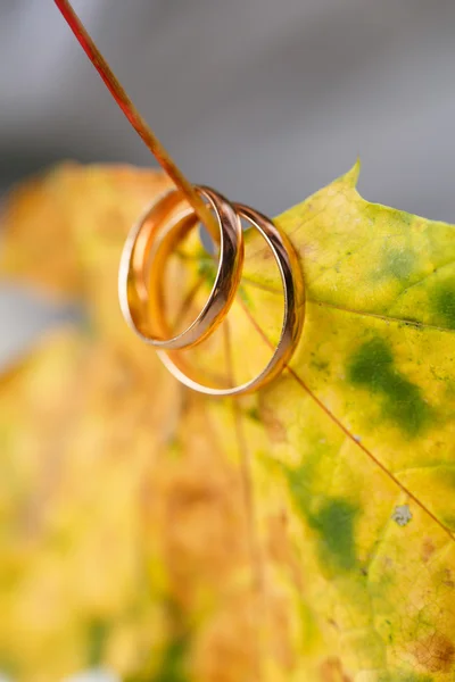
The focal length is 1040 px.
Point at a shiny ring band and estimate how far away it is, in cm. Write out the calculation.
Pixel: (289, 315)
Edge pixels: (237, 394), (280, 231)
Apparent size = √((280 - 237)² + (394 - 231)²) = 169 px
Actual size ≈ 1.8 cm
Depth = focal length × actual size / apparent size = 1040 × 1.8 / 169 = 11.1 cm
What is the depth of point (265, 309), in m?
0.116
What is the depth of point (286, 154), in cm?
13.3
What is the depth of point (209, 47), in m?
0.141
